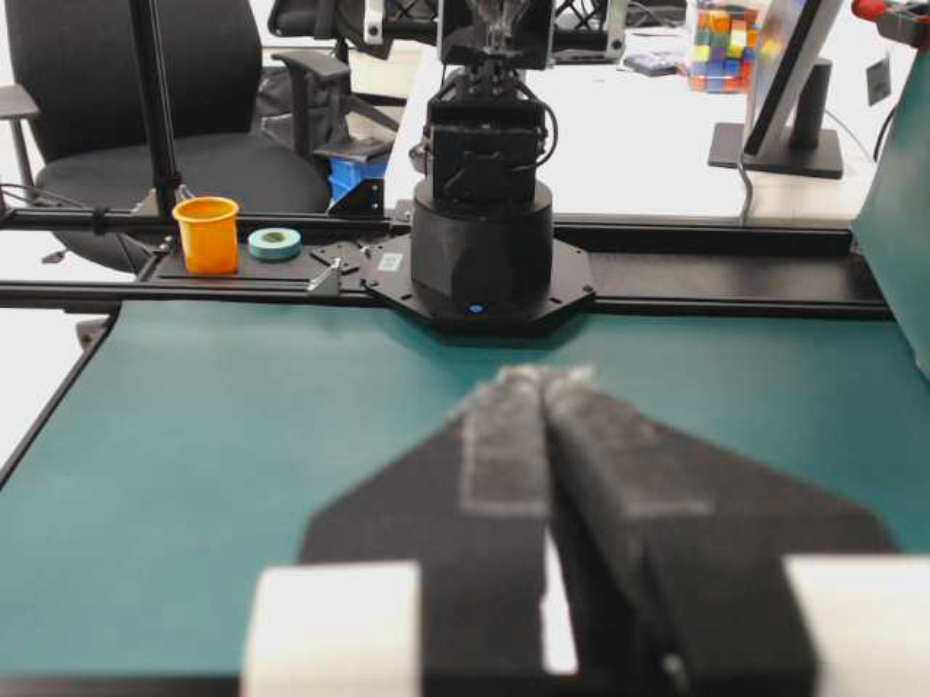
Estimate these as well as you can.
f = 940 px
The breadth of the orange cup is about 4.8 cm.
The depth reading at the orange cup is 80.6 cm.
